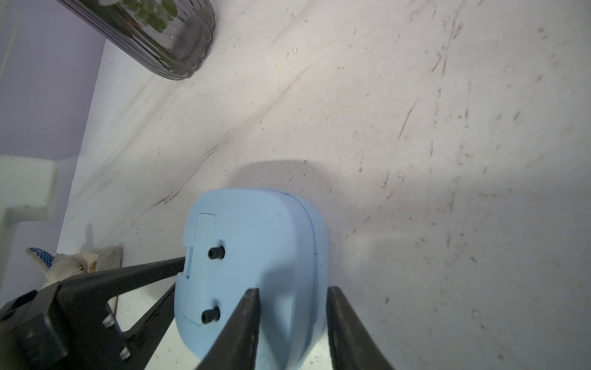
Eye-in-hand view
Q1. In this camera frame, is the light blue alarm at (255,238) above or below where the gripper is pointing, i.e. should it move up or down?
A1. up

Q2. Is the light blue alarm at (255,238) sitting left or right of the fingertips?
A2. left

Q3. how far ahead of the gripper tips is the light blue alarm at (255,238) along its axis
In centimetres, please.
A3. about 1.9 cm

